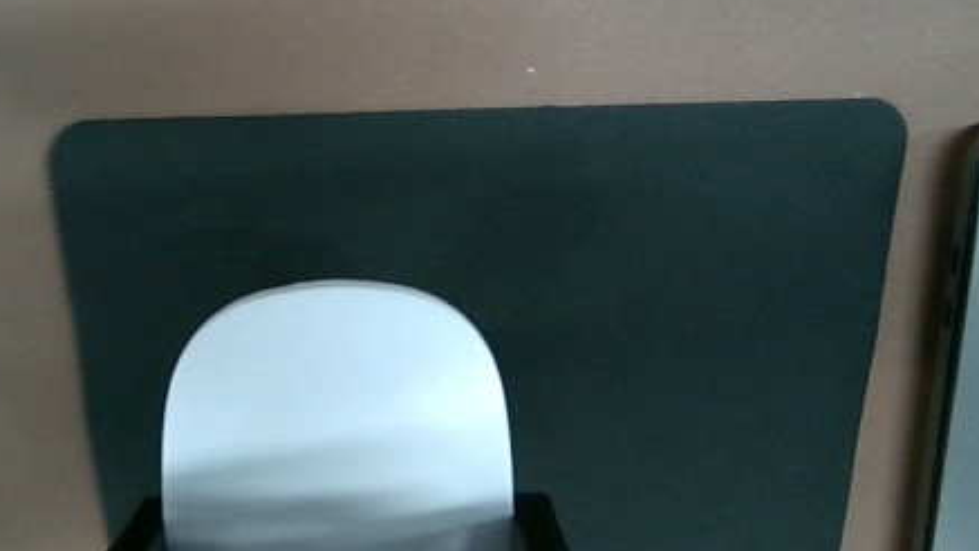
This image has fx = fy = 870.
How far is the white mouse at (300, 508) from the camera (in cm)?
14.8
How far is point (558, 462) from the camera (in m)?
0.237
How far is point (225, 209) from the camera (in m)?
0.211
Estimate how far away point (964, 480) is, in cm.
23.9
